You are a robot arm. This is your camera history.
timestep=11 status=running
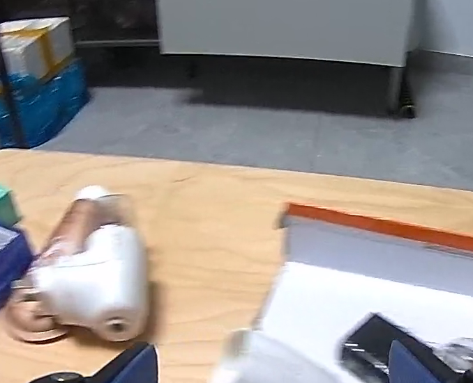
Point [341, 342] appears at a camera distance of 27 centimeters.
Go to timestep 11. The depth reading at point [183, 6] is 121 centimeters.
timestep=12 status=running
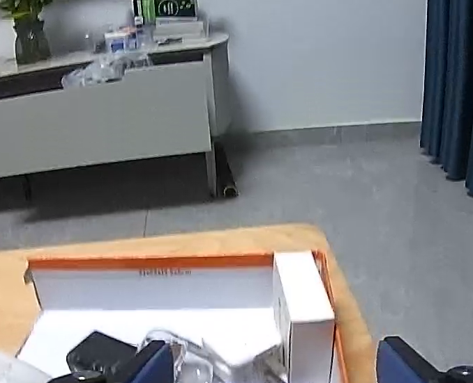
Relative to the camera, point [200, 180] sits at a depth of 164 centimeters.
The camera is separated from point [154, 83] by 126 centimeters.
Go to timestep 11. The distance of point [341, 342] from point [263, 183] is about 19 centimeters.
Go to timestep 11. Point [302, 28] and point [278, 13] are 7 centimeters apart.
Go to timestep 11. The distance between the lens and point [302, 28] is 118 centimeters.
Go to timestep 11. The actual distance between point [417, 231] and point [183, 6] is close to 105 centimeters.
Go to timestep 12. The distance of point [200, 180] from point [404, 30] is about 88 centimeters.
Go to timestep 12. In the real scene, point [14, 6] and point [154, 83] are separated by 54 centimeters, point to point.
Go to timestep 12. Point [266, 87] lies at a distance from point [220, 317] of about 149 centimeters.
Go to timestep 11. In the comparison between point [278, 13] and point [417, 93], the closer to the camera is point [278, 13].
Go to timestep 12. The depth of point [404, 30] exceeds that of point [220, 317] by 133 centimeters.
